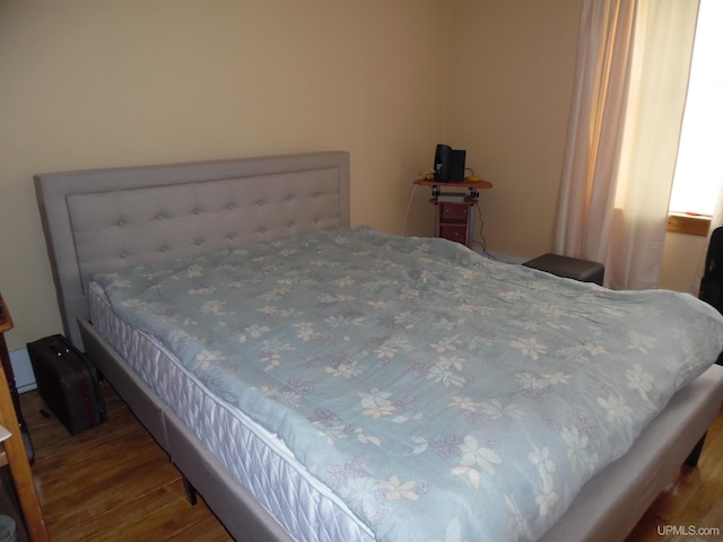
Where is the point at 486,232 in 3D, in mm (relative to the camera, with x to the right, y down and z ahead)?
(1052, -328, 4145)

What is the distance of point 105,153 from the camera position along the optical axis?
2.44 m

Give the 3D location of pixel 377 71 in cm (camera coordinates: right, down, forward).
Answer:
(12, -142, 349)

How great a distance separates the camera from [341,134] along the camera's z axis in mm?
3420

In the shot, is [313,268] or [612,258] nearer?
[313,268]

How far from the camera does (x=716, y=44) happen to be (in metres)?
2.84

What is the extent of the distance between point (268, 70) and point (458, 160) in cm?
148

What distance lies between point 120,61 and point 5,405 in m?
1.81

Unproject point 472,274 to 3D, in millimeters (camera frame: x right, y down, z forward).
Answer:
(536, 19, 2369)

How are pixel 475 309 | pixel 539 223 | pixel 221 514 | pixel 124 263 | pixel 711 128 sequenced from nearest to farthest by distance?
pixel 221 514, pixel 475 309, pixel 124 263, pixel 711 128, pixel 539 223

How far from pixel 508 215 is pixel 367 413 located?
3.01 metres

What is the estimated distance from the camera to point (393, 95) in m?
3.65

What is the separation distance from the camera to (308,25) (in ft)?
9.96

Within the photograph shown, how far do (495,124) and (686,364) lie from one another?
103 inches

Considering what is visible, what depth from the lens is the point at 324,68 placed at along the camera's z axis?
3.20 metres

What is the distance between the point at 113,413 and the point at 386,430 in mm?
1683

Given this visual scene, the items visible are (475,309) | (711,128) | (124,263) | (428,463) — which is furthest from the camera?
(711,128)

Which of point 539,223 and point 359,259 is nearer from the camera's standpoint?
point 359,259

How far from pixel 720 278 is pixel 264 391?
2487 millimetres

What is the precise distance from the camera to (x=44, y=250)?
2.39m

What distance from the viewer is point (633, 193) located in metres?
3.14

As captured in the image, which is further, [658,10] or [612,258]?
[612,258]

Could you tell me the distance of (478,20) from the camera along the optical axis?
12.2 feet
